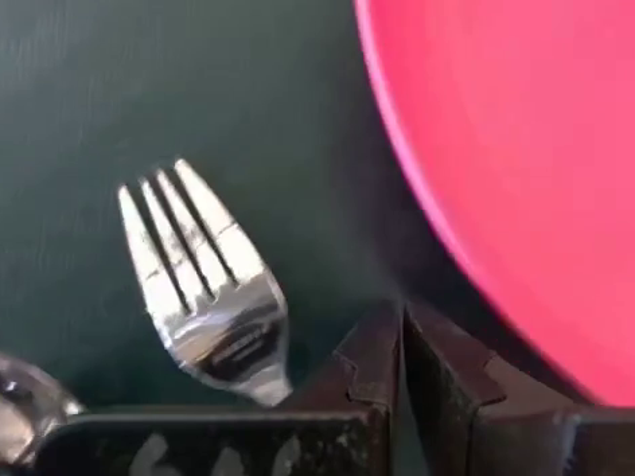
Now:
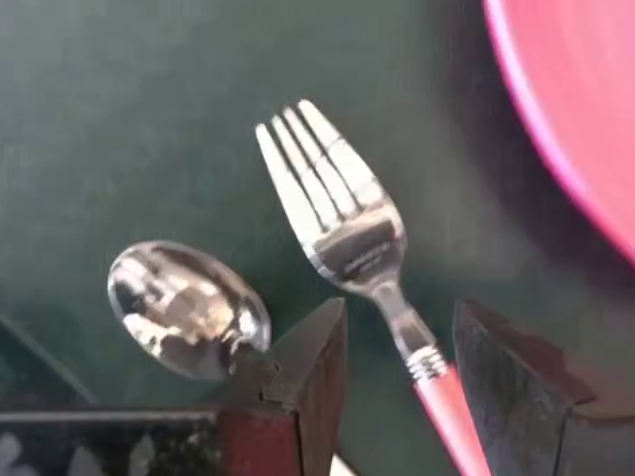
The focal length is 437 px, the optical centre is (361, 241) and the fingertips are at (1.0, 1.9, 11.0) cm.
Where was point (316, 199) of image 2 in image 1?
[184, 281]
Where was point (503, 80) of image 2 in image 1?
[394, 160]
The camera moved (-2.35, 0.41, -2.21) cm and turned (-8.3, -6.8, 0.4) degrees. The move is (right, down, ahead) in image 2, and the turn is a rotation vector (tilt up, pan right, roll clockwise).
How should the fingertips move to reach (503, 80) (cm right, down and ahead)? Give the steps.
In image 1: (394, 160)
Lens distortion: small
Corrected for the turn = (394, 160) rotated by (8.3, 6.8, -0.4) degrees = (448, 90)
Parallax in x = 448 - 503 = -55 px
Pixels from centre = 448 - 361 = 87 px
Depth = (focal length * move right - pixels from centre * move ahead) / parallax = (437 * (-2.35) - 87 * (-2.21)) / (-55) = (-1026.95 - (-192.27)) / (-55) = -834.68 / (-55) = 15.2 cm
Right of the camera = (x - centre x) * depth / focal length = (503 - 361) * 15.2 / 437 = 4.9 cm
Down from the camera = (y - centre y) * depth / focal length = (80 - 241) * 15.2 / 437 = -5.6 cm
Offset = (right, down, depth) - fingertips = (4.9, -5.6, 15.2) - (1.0, 1.9, 11.0) = (3.9, -7.5, 4.2) cm
Would the fingertips close on that exact spot? no
